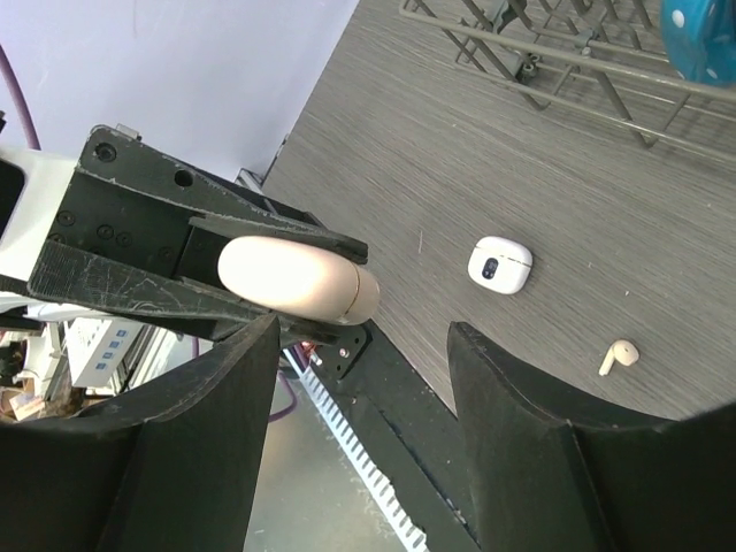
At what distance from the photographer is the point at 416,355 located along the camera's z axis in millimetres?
442

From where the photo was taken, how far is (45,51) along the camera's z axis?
1.688 ft

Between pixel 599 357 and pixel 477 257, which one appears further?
pixel 477 257

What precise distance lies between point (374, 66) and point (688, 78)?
0.405 m

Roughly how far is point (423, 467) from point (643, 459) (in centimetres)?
40.1

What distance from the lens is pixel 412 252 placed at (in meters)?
0.469

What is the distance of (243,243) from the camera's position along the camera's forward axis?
0.487 feet

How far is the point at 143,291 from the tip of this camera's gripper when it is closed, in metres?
0.090

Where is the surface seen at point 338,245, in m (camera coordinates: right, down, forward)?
(-0.011, -0.011, 0.160)

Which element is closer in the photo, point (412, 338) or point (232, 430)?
point (232, 430)

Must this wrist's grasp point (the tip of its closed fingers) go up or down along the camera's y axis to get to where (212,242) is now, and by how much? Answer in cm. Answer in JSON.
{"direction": "up", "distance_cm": 3.4}

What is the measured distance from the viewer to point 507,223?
40.1 cm

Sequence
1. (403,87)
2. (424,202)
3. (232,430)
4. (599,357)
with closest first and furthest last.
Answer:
(232,430)
(599,357)
(424,202)
(403,87)

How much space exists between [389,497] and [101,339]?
707mm

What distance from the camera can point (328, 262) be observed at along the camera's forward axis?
0.141m

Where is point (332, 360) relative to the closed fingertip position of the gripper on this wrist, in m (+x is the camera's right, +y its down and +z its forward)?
(-0.039, 0.079, 0.366)

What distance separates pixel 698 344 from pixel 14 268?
1.253 ft

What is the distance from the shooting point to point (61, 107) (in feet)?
1.817

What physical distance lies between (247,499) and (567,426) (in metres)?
0.085

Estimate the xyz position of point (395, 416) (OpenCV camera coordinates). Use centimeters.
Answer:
(2.5, 14.0, 44.5)

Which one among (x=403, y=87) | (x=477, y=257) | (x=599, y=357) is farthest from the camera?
(x=403, y=87)

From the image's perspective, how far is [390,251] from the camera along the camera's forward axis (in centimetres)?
48.9

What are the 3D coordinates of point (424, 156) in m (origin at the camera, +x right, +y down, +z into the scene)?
(0.059, -0.126, 0.478)

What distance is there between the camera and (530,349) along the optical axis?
1.206ft

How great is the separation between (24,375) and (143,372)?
55.5 centimetres

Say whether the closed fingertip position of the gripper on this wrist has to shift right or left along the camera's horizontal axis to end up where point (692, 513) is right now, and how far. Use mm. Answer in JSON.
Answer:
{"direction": "right", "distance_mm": 33}

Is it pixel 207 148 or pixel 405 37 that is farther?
pixel 207 148
